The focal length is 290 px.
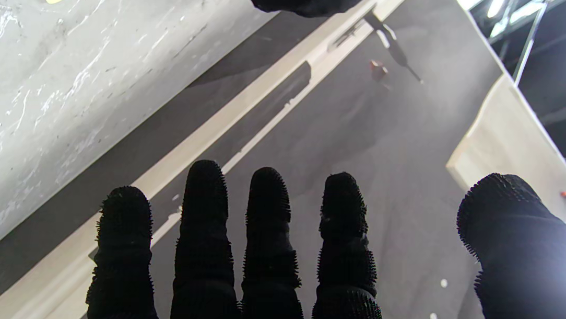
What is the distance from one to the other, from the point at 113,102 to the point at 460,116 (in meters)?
0.94

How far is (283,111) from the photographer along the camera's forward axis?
651mm

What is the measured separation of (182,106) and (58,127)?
26.6 cm

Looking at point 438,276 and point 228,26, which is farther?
point 438,276

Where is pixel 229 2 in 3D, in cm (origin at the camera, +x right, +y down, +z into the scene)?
(-7.7, -22.5, 41.4)

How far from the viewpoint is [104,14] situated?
0.754 feet

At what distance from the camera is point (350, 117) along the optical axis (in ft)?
2.38

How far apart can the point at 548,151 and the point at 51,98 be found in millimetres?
1432

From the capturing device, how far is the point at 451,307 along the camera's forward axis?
0.72m

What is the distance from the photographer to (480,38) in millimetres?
1017

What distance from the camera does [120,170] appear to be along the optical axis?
466 millimetres

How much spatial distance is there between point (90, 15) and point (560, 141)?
413.2 centimetres

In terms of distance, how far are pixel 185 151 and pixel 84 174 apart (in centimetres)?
16.7

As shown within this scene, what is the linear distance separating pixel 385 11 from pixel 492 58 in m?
0.46

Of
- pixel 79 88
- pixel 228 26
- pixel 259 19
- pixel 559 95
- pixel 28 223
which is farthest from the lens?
pixel 559 95

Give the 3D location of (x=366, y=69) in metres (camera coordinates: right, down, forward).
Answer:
(0.221, -0.239, 0.784)

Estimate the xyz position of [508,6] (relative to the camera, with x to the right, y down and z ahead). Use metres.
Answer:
(2.447, -1.665, 3.260)

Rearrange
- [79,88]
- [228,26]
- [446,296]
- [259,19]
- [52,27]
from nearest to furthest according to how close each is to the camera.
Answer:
[52,27]
[79,88]
[228,26]
[259,19]
[446,296]

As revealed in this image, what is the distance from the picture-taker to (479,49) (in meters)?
1.00

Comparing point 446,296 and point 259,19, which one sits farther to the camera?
point 446,296

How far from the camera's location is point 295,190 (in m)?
0.62

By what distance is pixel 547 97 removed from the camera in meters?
3.15

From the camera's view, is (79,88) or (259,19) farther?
(259,19)
